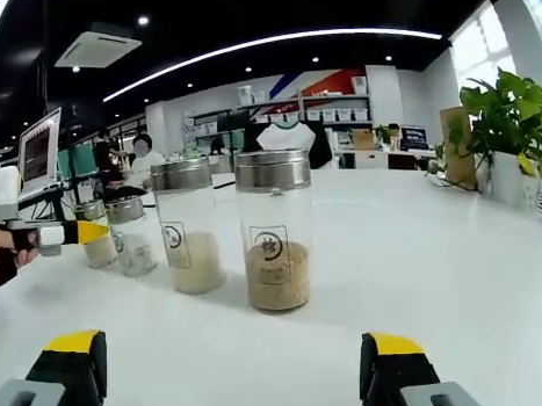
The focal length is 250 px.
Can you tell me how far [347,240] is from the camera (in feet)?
1.004

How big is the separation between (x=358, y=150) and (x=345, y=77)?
3003 millimetres

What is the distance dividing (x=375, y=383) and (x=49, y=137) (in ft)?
2.872

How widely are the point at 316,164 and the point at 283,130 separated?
259mm

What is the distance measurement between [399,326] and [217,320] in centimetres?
14.1

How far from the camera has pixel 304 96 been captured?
15.995 feet

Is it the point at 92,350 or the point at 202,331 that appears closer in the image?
the point at 92,350

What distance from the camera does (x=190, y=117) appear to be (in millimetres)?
5353

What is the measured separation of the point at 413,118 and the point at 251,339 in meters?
5.560

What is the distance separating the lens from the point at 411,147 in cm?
271.0

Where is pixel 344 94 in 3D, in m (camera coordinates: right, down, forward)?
(1.569, -2.248, 4.577)

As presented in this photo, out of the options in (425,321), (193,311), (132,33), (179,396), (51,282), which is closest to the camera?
(179,396)

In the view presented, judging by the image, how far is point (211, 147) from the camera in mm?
5129

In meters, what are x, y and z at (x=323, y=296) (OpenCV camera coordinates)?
(0.047, 0.078, 0.196)

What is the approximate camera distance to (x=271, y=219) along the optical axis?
16.0 centimetres

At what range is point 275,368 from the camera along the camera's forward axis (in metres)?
0.124

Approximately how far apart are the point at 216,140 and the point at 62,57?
3583mm

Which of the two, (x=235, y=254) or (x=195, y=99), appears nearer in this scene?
(x=235, y=254)

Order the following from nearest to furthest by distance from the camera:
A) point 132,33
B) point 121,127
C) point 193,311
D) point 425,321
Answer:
point 425,321, point 193,311, point 132,33, point 121,127

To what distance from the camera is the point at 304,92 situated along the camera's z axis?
4967mm

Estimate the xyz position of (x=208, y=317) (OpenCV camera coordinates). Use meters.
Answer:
(-0.048, 0.091, 0.175)

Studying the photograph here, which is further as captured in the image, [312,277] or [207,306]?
[312,277]

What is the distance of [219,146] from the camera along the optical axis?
201.39 inches
